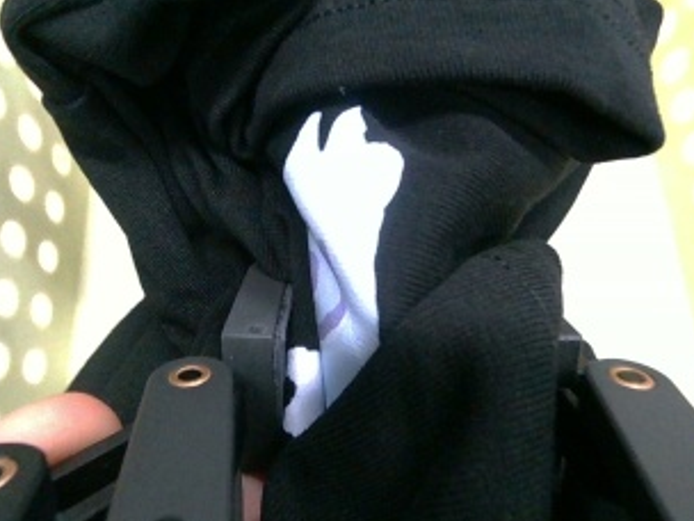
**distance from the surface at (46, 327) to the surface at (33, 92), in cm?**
approximately 6.4 cm

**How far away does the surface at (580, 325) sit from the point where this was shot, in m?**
approximately 0.156 m

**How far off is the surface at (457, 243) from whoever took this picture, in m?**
approximately 0.066 m

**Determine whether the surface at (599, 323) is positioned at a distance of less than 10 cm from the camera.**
no

